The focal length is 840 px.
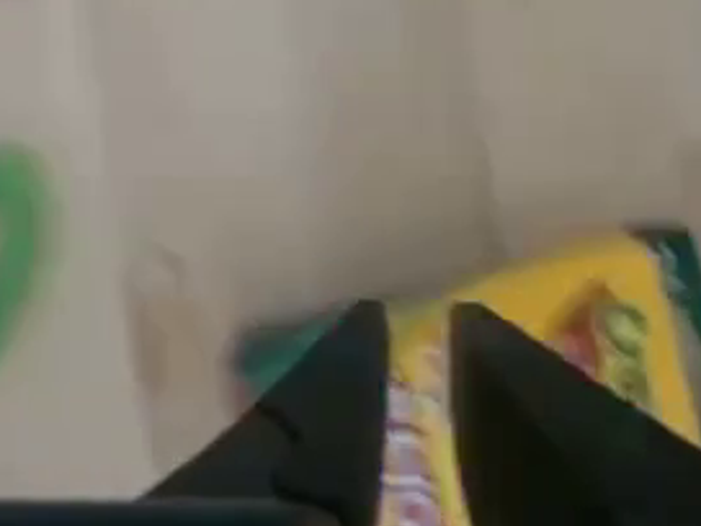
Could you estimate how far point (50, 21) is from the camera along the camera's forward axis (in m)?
0.199

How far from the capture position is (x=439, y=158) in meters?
0.203

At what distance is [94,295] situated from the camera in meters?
0.207

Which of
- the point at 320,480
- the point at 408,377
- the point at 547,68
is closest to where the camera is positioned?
the point at 320,480

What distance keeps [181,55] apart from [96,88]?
0.022m

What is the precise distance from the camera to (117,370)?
209 millimetres

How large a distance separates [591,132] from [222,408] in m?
0.113

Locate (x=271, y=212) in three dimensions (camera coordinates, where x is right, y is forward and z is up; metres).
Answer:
(-0.019, 0.204, 0.013)

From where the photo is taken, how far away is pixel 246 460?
0.065 m

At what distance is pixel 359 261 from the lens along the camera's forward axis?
0.206 meters

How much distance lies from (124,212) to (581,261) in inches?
4.27

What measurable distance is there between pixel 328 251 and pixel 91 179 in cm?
6.1

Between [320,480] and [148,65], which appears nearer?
[320,480]

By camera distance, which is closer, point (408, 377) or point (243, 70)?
point (408, 377)

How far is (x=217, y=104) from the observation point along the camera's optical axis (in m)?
0.201

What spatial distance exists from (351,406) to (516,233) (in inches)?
5.41

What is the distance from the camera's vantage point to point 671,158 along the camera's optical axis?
0.664 ft

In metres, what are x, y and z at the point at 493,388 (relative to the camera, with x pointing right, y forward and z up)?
(0.014, 0.083, -0.012)

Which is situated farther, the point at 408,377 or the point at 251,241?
the point at 251,241

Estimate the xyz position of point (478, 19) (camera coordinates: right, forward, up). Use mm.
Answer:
(31, 198, 59)

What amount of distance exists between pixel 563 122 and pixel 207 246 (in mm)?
92

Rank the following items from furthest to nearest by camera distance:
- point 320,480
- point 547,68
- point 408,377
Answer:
point 547,68, point 408,377, point 320,480

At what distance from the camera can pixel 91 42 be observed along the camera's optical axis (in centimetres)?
19.9
